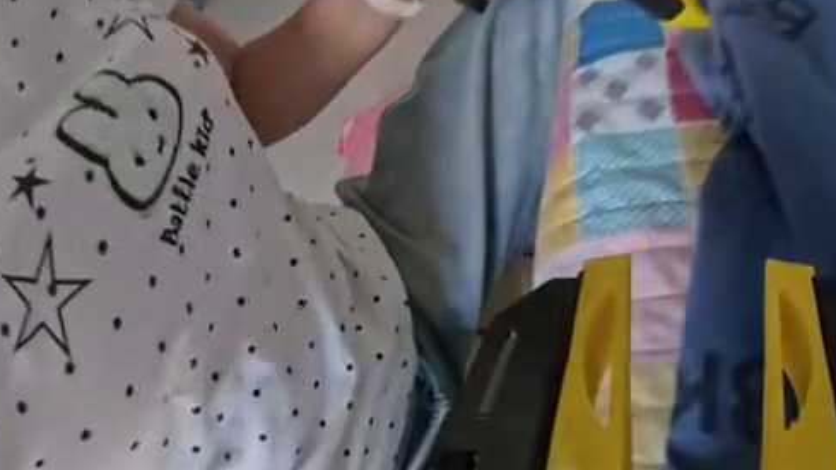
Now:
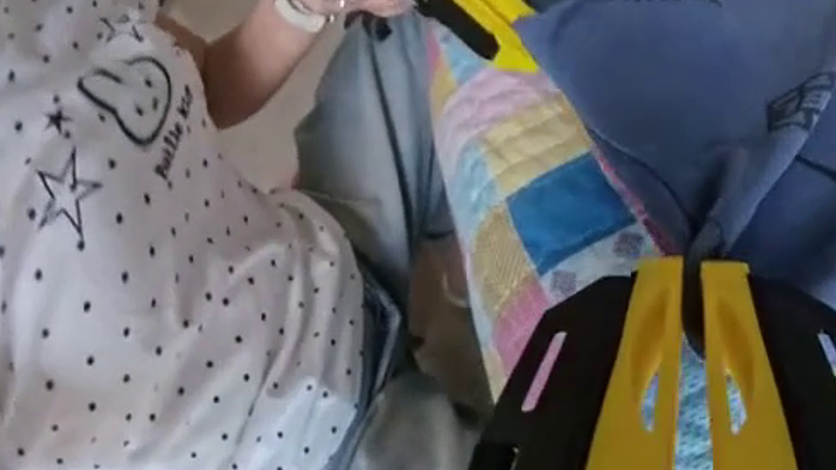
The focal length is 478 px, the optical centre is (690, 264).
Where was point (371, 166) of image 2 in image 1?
[455, 199]
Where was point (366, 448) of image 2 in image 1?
out of view
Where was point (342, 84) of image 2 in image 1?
[446, 76]
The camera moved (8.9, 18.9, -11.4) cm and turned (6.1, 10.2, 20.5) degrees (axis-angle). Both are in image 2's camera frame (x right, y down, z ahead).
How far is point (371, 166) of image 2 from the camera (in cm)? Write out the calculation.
In image 1: (455, 199)
Lens distortion: too large to triangulate
Depth ≈ 48.2 cm
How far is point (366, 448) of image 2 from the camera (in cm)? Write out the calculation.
In image 1: out of view, so can't triangulate
Depth ≈ 33.4 cm
